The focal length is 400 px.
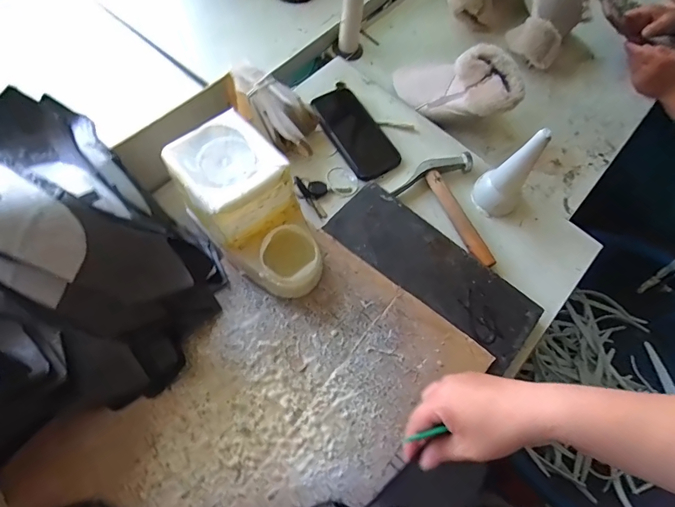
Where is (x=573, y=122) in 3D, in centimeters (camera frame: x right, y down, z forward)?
(41.7, -23.1, 71.4)

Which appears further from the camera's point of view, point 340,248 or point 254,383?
point 340,248

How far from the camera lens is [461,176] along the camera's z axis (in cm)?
64.1

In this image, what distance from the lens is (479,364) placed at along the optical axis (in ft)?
1.59

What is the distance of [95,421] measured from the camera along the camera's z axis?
43.3 cm

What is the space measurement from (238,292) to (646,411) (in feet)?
1.38

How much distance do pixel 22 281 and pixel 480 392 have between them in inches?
16.99

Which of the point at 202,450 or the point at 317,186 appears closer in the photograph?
the point at 202,450

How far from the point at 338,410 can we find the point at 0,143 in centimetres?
47.8

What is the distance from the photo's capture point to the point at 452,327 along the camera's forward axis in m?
0.50

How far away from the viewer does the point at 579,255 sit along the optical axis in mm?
579

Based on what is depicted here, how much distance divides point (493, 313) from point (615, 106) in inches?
19.38

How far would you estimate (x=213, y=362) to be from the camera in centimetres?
46.8

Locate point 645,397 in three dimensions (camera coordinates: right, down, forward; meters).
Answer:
(0.256, 0.120, 0.336)

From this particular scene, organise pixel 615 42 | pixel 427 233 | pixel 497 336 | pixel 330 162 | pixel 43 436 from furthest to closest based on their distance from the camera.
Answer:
pixel 615 42
pixel 330 162
pixel 427 233
pixel 497 336
pixel 43 436

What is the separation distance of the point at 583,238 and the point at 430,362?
307 millimetres

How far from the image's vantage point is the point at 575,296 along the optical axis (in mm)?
831

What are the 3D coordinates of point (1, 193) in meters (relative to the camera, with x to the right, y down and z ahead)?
(-0.280, -0.050, 0.338)

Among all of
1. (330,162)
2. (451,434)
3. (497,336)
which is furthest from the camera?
(330,162)

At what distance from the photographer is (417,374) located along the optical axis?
1.570 feet

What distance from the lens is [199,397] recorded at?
451 millimetres

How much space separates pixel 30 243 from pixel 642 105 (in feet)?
3.02

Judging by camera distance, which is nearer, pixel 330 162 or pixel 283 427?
pixel 283 427
